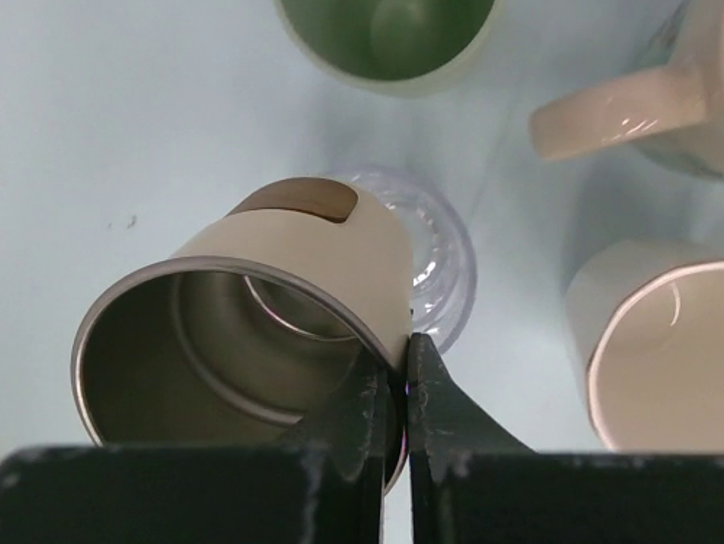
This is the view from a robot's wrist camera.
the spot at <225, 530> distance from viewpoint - 3cm
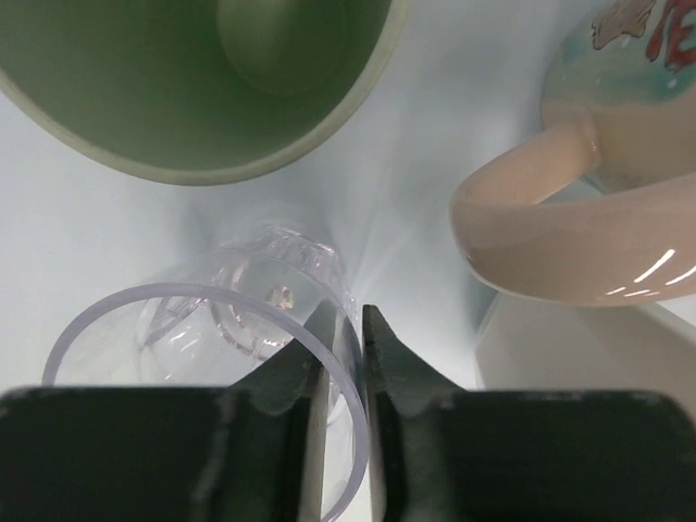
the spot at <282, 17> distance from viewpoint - 16cm
